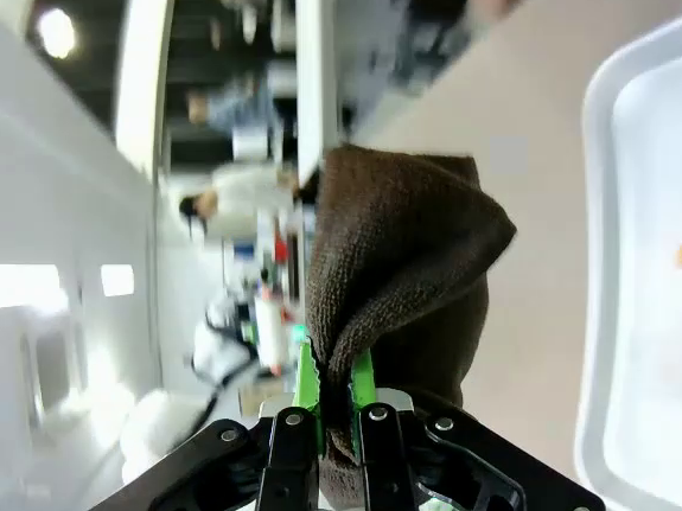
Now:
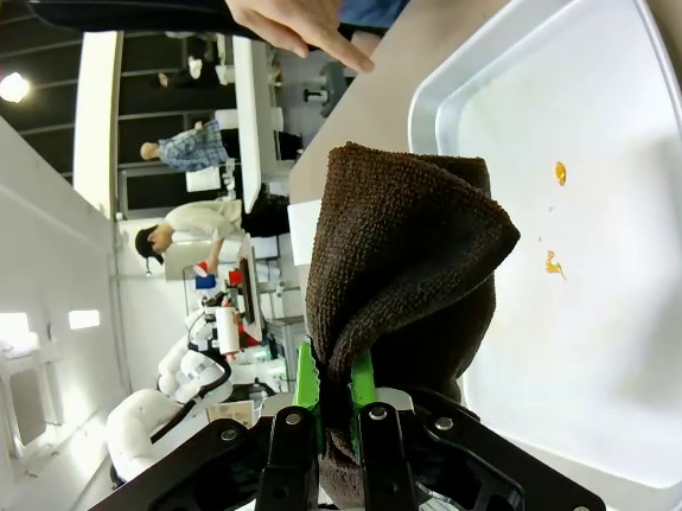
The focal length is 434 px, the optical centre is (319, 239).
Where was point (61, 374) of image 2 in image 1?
[89, 339]
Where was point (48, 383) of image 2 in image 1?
[75, 348]
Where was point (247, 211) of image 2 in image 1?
[301, 183]
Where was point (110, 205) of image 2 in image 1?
[153, 165]
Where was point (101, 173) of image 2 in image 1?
[145, 130]
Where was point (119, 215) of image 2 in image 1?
[161, 177]
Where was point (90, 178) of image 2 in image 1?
[133, 135]
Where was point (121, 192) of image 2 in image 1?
[165, 152]
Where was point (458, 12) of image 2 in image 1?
out of view
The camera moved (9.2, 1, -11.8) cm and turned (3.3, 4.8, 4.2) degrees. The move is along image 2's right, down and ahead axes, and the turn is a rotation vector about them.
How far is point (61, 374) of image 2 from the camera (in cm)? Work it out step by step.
Same point in image 1: (89, 339)
Lens distortion: too large to triangulate
Depth by eye ≈ 300.8 cm
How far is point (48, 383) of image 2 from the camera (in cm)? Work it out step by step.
Same point in image 1: (75, 348)
Lens distortion: too large to triangulate
Depth by eye ≈ 274.0 cm
